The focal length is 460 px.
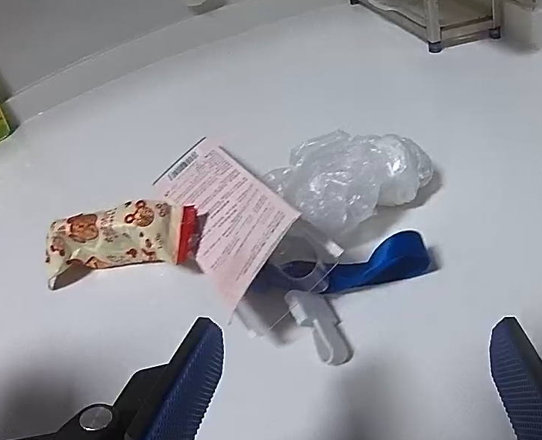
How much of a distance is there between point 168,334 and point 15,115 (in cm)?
47.7

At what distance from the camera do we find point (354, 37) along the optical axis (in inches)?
17.81

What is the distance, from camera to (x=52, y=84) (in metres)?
0.537

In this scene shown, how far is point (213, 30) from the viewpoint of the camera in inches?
21.54

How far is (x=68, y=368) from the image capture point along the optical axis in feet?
0.740

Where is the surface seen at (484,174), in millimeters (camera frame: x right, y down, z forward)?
(124, -27, 248)

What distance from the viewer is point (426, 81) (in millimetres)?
346

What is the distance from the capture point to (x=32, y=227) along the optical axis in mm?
344

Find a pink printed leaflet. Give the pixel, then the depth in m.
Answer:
(234, 224), 0.239 m

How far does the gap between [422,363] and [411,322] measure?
22 millimetres

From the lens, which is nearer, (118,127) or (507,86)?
(507,86)

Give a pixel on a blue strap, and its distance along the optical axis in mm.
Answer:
[391,259], 200 mm

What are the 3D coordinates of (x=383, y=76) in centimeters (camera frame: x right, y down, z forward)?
(9.3, -12.3, 36.8)

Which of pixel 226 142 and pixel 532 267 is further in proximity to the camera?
pixel 226 142

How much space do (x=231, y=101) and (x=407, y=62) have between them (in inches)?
6.37

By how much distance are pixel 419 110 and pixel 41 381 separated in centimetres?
30.8

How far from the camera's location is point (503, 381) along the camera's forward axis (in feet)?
0.311

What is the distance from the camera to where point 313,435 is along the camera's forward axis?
0.550ft

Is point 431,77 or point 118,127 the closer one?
point 431,77

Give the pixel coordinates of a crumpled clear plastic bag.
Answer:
(354, 177)
